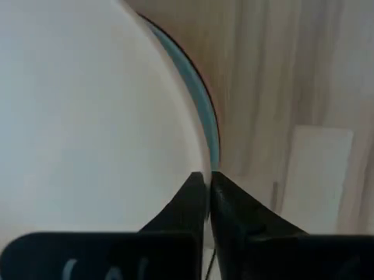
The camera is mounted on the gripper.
> How far is the peach plate near (x=53, y=116) from me, looking through this camera (centimetres)?
15.3
> How far is the spot at pixel (x=321, y=70) from me, looking through this camera (centimetres)?
17.5
> How far is the spot at pixel (x=166, y=164) from me, looking through this camera (centimetres)?
13.5
> How far is the spot at pixel (x=276, y=51) from me, looking through this camera (centimetres)?
18.1
> How far is the spot at pixel (x=356, y=204) from me, looking through this camera (centimetres)?
19.2
> How far is the spot at pixel (x=118, y=59) from me, looking through this camera (centimetres)?
12.5
> What is the depth value of the spot at pixel (x=172, y=130) (centimetres)?
12.8
> Range to the spot at pixel (x=252, y=122) (centimetres)?
20.0
